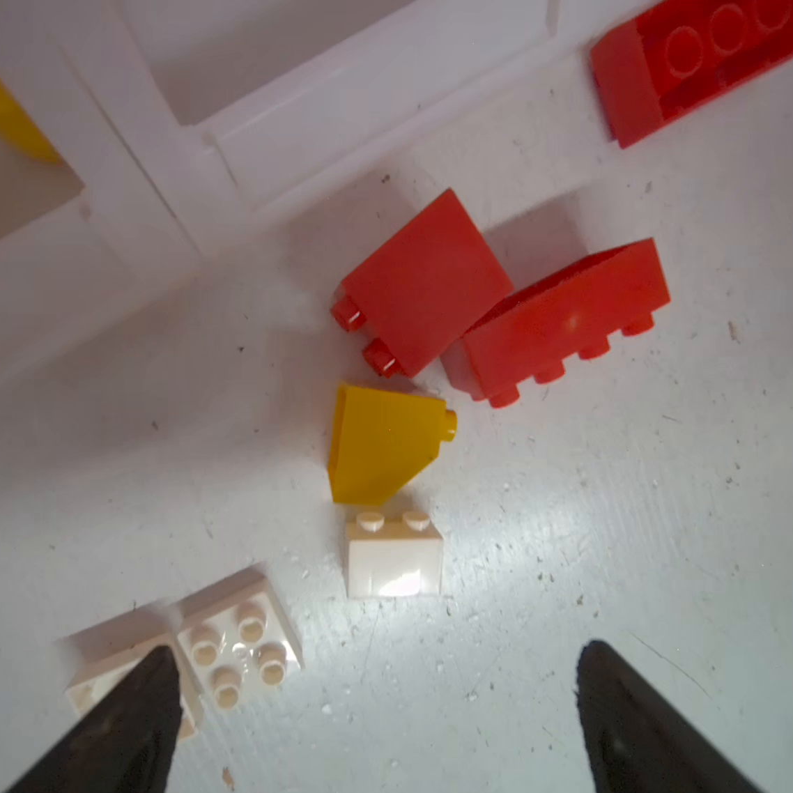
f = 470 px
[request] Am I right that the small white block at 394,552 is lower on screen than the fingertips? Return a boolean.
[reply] False
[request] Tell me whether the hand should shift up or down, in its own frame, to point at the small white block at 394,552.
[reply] down
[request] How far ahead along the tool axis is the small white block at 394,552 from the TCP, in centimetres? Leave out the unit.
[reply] 5.7
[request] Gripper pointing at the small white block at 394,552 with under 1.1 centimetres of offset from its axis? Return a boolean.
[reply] False
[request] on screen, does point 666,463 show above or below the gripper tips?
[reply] Above
